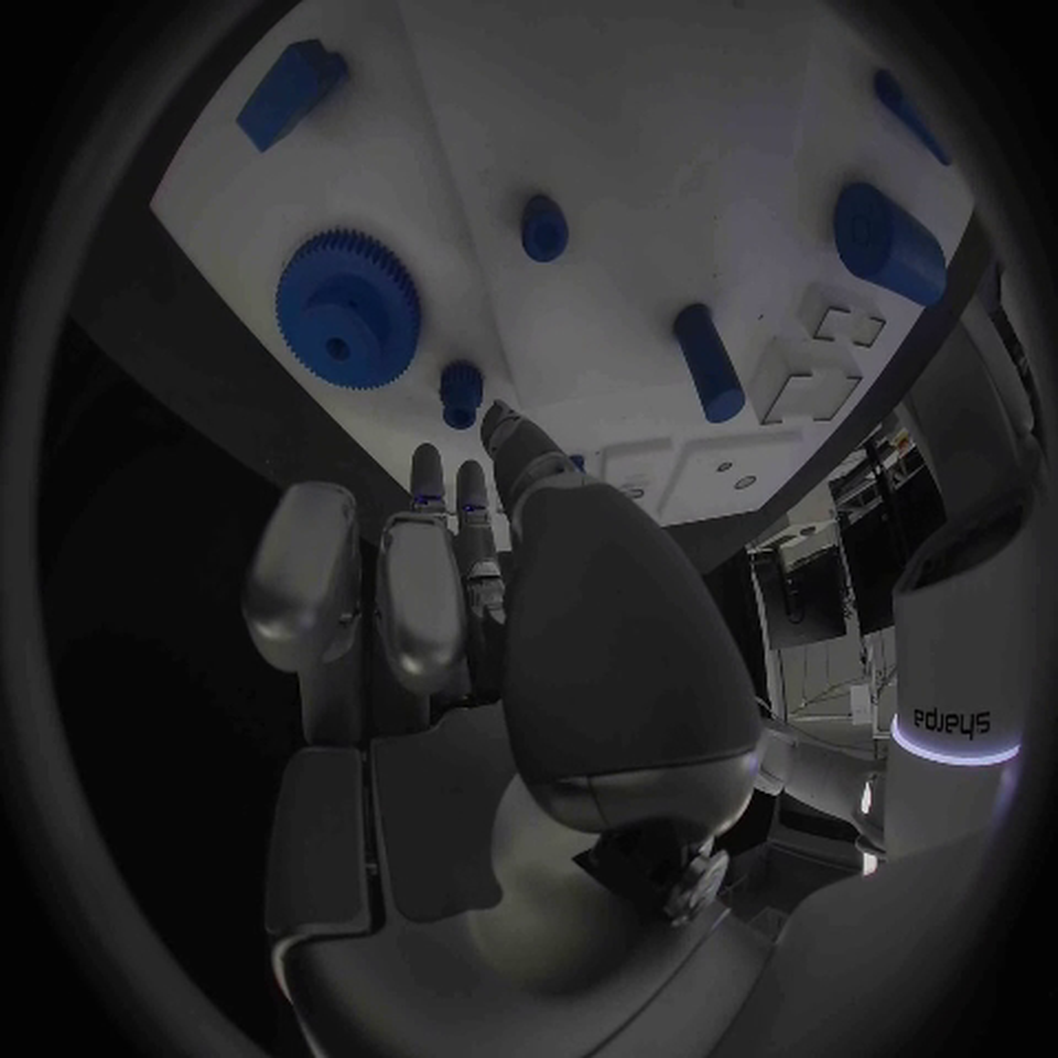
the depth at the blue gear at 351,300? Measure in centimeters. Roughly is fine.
about 8 cm

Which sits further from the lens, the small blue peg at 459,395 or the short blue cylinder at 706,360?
the small blue peg

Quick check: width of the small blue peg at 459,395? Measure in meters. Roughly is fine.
about 0.02 m

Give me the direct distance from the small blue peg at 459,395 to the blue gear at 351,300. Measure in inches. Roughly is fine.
about 2 in

